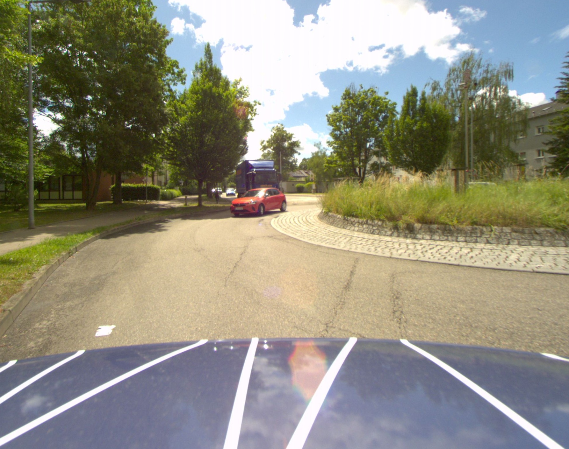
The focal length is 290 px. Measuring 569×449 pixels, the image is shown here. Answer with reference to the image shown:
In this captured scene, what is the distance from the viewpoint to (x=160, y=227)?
1258 centimetres

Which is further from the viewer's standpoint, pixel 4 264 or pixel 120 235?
pixel 120 235

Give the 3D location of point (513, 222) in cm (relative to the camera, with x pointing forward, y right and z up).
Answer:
(737, 525, 10)

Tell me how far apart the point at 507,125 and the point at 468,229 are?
119 ft

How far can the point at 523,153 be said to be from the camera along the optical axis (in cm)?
3895

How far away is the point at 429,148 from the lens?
2563cm

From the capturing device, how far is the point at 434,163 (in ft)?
84.8

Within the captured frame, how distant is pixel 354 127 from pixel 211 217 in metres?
32.0

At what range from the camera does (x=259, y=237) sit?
10.3 meters

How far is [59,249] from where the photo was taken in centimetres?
707

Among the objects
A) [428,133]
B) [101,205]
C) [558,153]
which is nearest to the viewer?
[101,205]

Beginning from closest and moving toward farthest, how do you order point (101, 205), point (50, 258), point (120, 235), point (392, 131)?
1. point (50, 258)
2. point (120, 235)
3. point (101, 205)
4. point (392, 131)

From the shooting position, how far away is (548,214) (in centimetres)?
786

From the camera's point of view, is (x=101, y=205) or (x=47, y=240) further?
(x=101, y=205)

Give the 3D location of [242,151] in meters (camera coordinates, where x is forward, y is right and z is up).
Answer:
(21.73, -3.36, 5.67)

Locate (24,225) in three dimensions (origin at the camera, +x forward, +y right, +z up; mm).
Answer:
(11373, -11134, -69)

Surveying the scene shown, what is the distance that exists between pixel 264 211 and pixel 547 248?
11.0 metres

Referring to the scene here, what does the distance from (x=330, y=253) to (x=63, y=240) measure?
8.31 meters

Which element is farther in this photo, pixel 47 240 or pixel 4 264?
pixel 47 240

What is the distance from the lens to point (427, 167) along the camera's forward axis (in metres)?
26.4

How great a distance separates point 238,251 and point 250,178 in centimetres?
1719

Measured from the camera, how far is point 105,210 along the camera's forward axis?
61.1 ft

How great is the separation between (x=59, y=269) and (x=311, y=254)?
19.7ft
